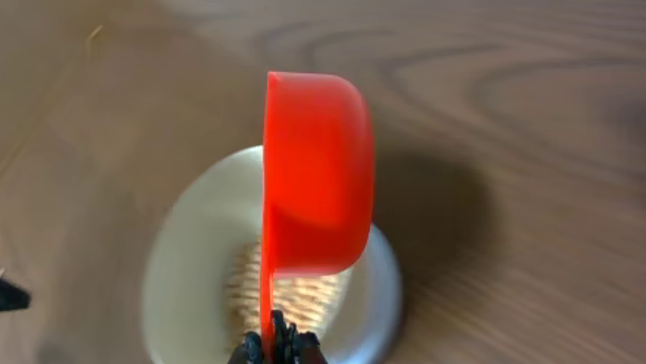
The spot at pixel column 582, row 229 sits 305 mm from the camera.
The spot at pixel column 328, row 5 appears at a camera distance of 547 mm.
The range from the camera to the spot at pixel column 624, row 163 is 312 mm.
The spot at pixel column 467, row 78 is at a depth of 402 mm.
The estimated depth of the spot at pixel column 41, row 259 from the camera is 636 mm.
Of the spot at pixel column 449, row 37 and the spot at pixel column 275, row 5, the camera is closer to the spot at pixel column 449, row 37.
